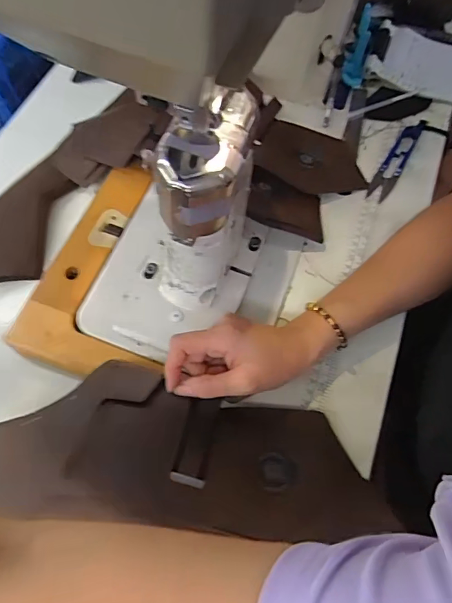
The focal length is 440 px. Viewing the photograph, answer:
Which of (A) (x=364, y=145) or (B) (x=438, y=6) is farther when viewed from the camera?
(B) (x=438, y=6)

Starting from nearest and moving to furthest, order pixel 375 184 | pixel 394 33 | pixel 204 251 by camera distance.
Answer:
1. pixel 204 251
2. pixel 375 184
3. pixel 394 33

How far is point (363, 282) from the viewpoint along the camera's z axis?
1.316 feet

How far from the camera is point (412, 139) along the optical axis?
513 mm

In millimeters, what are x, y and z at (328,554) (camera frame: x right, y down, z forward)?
(42, 103, 181)

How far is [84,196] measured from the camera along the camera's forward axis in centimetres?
51.3

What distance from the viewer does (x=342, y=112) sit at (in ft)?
1.767

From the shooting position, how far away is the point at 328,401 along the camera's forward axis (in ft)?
1.290

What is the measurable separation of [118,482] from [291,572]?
8.17 inches

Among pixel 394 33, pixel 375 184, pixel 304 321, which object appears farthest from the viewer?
pixel 394 33

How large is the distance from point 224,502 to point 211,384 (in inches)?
3.60

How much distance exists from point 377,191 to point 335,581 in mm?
413

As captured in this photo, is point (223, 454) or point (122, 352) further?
point (122, 352)

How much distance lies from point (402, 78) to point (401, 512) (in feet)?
1.610

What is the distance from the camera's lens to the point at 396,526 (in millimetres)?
337

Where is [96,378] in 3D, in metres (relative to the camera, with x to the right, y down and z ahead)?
(-0.113, 0.067, 0.390)

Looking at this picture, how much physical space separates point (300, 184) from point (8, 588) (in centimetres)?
40.8

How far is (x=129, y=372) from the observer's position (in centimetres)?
38.2

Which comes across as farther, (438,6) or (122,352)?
(438,6)

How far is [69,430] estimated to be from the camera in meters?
0.369

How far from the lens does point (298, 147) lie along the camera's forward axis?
0.503m

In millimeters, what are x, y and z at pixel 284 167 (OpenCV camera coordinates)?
(63, -143, 478)

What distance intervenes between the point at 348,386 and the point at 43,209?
1.195 feet
